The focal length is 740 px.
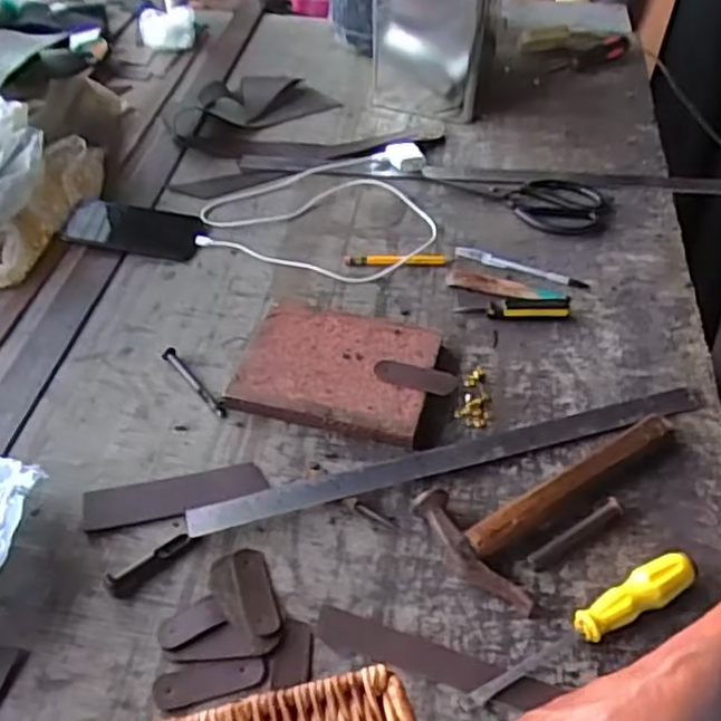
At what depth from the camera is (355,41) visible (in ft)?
4.004

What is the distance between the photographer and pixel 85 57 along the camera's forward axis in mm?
1001

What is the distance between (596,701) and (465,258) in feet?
2.045

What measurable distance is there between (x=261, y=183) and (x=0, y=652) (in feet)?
2.116

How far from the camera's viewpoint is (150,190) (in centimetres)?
96.1

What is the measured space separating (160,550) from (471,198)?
23.24 inches

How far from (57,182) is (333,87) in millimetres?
459

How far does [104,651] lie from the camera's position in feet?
1.795

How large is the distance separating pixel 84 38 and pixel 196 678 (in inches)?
35.16

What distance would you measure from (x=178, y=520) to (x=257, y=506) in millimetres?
68

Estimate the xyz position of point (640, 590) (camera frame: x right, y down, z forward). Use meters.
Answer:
(0.207, 0.171, 0.547)

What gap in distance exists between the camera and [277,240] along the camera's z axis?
0.891 metres

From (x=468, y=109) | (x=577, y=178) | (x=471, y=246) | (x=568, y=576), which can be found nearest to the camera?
(x=568, y=576)

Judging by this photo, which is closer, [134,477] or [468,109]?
[134,477]

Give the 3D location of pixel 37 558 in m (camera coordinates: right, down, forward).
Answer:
(-0.264, 0.162, 0.603)

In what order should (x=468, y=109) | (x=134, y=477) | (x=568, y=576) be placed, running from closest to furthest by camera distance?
1. (x=568, y=576)
2. (x=134, y=477)
3. (x=468, y=109)

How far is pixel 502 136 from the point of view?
1.062 metres

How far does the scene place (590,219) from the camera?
91.1cm

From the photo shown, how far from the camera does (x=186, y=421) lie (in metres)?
0.702

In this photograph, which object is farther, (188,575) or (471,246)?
(471,246)

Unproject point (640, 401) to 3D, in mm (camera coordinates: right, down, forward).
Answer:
(268, 39, 708)

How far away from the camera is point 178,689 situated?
52.6 centimetres

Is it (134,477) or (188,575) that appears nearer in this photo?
(188,575)
